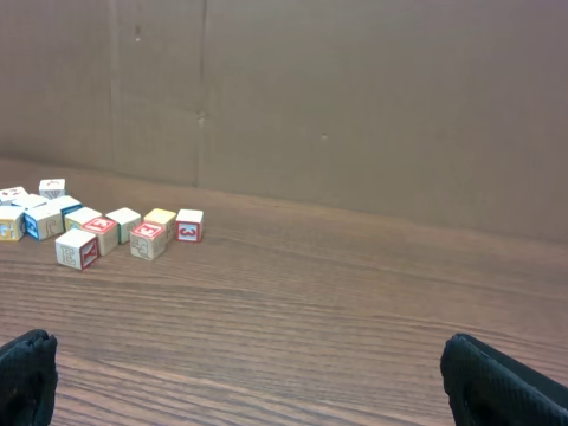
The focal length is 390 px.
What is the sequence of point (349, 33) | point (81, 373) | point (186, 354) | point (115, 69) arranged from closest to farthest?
point (81, 373)
point (186, 354)
point (349, 33)
point (115, 69)

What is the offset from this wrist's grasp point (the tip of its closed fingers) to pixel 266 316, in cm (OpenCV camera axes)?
(-1.1, 6.6, 27.8)

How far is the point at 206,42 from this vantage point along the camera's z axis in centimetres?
54.0

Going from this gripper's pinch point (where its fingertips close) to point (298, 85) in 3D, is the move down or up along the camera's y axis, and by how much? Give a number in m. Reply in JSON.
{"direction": "up", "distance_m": 0.219}

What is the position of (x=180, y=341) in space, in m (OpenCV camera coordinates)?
(-0.090, 0.111, 0.328)

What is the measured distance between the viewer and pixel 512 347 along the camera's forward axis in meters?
0.388

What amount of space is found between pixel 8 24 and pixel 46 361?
0.676 metres

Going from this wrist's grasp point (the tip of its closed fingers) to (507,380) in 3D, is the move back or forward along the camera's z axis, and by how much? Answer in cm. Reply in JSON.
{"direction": "back", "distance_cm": 1.7}

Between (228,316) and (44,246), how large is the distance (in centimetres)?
23.7

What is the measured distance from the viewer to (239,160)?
2.005ft

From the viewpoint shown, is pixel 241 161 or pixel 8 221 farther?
pixel 241 161

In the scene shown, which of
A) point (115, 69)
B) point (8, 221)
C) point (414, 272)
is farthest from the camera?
point (115, 69)

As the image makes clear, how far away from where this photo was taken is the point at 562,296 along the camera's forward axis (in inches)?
19.13

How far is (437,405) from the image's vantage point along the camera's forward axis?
0.310 metres

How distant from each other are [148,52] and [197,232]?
289mm

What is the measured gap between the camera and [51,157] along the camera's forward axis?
25.10 inches

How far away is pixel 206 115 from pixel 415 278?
1.239ft

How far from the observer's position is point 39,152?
63.6 cm

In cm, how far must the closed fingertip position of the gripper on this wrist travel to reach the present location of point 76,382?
25.2

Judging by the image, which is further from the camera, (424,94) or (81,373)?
(424,94)

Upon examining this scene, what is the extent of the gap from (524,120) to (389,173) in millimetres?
194

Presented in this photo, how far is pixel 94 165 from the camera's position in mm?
637

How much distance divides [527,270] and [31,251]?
620 millimetres

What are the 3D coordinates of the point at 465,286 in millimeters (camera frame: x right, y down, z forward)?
(217, 89, 473)

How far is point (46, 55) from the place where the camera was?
0.566 metres

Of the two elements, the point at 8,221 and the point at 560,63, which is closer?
the point at 8,221

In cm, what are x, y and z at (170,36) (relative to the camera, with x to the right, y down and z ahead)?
(-16.3, -25.5, 54.0)
